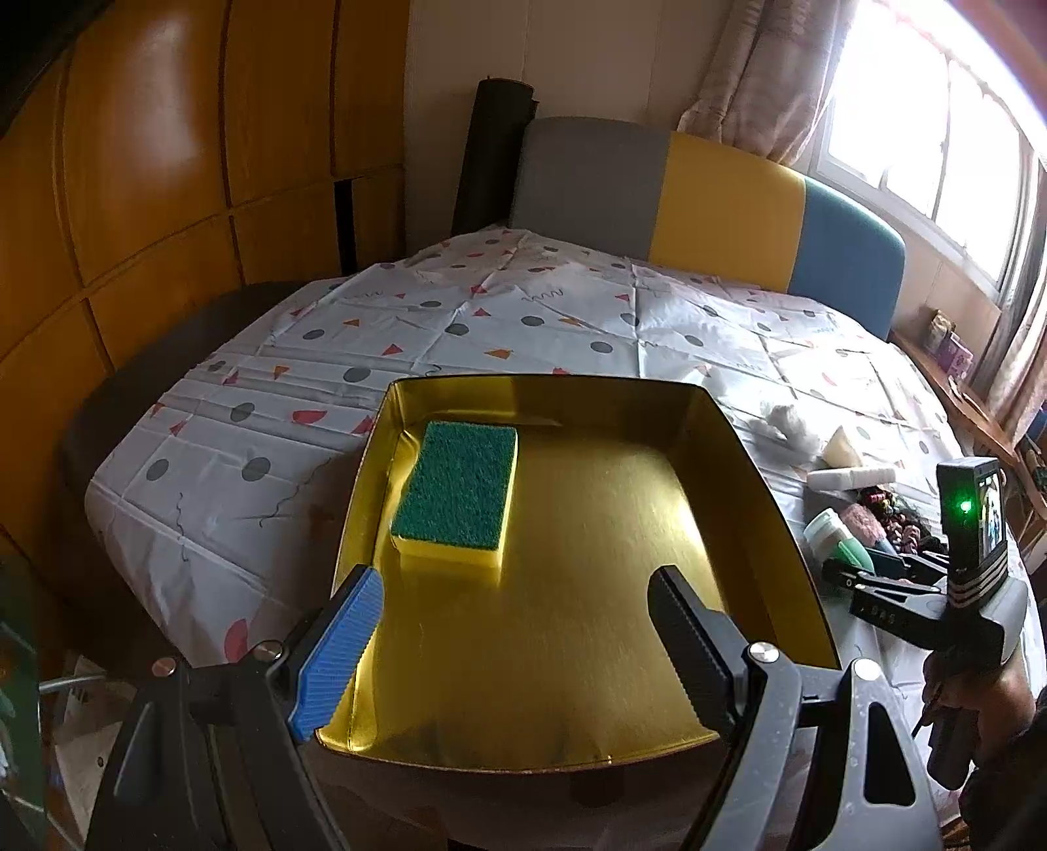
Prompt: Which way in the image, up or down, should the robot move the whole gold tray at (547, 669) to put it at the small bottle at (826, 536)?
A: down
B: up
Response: B: up

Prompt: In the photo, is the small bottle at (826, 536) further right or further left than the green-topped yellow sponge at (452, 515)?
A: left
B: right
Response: B: right

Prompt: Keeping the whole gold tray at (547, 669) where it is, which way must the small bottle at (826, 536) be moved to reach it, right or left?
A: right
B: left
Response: B: left

